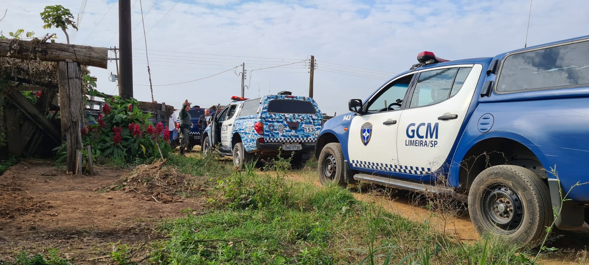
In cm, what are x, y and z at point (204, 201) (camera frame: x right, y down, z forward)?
(-122, 94, 539)

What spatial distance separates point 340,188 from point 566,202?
2.88 metres

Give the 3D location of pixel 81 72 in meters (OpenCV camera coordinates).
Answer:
(-4.26, -1.20, 7.94)

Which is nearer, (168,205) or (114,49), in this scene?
(168,205)

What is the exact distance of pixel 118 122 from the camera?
9898 mm

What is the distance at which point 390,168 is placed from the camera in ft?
17.2

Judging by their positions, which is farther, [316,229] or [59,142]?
[59,142]

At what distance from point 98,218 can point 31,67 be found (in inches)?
230

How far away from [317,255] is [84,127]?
315 inches

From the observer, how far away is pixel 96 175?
313 inches

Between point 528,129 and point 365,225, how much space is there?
1.67m

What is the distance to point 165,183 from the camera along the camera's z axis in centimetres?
630

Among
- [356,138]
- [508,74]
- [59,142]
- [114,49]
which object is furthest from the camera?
[114,49]

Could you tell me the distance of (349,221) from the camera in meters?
3.93

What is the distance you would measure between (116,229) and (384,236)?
2.65m

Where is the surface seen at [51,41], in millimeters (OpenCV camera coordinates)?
(-4623, -1742, 7562)

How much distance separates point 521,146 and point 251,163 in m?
3.85

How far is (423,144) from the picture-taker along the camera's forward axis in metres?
4.64

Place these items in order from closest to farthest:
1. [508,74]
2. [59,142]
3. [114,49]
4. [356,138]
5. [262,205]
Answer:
1. [508,74]
2. [262,205]
3. [356,138]
4. [59,142]
5. [114,49]

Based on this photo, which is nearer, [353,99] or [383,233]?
[383,233]

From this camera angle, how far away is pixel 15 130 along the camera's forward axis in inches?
382

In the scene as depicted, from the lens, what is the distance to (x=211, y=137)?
476 inches

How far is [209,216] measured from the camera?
4398 millimetres
